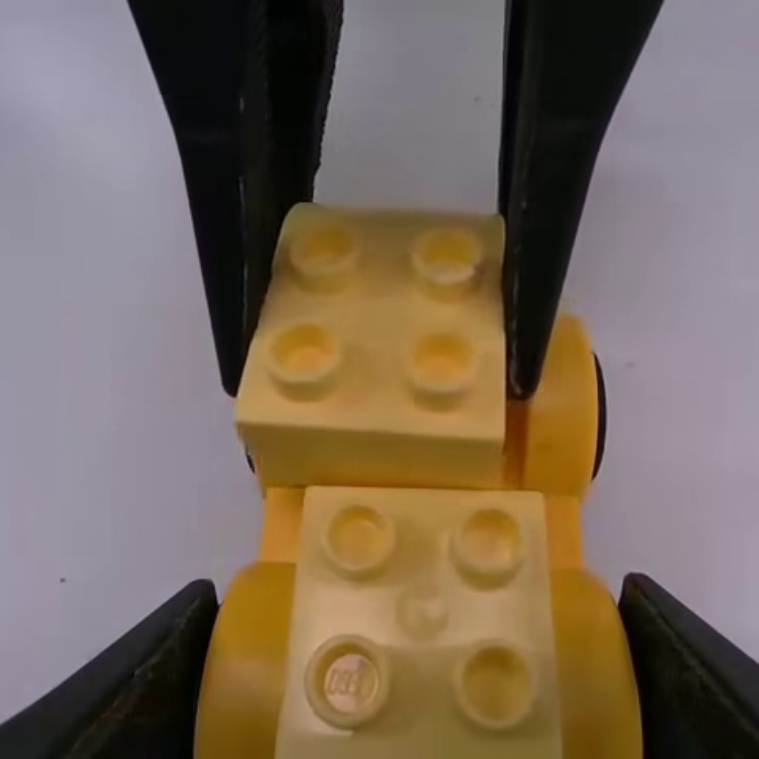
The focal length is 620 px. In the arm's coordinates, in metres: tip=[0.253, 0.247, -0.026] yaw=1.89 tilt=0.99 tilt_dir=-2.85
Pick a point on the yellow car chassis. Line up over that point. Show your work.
Yellow car chassis: pixel (560, 419)
Going straight down, the gripper lands at: (420, 614)
Offset right in the image ≈ 0.022 m
Offset up in the image ≈ 0.028 m
Image right, in the arm's axes = (cos(yaw), sin(yaw)) = (cos(1.89), sin(1.89)) = (-0.314, 0.949)
Image up, in the arm's axes = (-sin(yaw), cos(yaw)) = (-0.949, -0.314)
Move = offset right × image right + offset up × image up = 0.022 × (-0.314, 0.949) + 0.028 × (-0.949, -0.314) = (-0.033, 0.012) m
Target = tip + move = (0.253, 0.247) + (-0.033, 0.012) = (0.220, 0.259) m
Distance to move = √((-0.033)² + 0.012²) = 0.035 m
Lined up before the move (within 0.02 m)? 0.035 ≥ 0.02, so no
